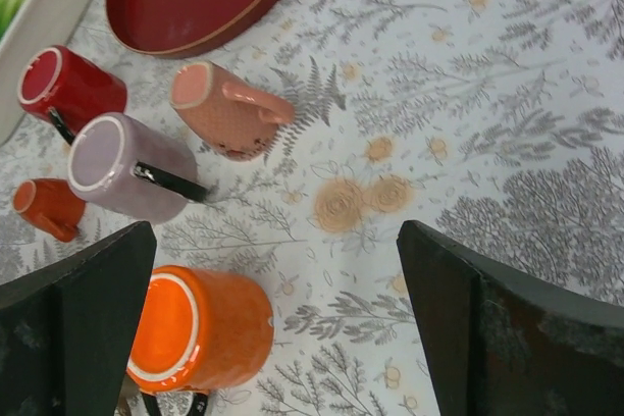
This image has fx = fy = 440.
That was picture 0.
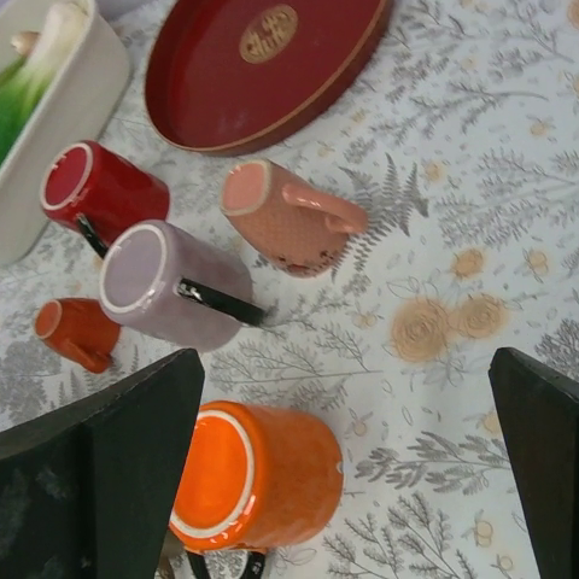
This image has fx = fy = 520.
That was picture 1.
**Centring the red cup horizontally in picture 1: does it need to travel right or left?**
Right

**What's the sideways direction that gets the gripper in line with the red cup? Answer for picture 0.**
Left

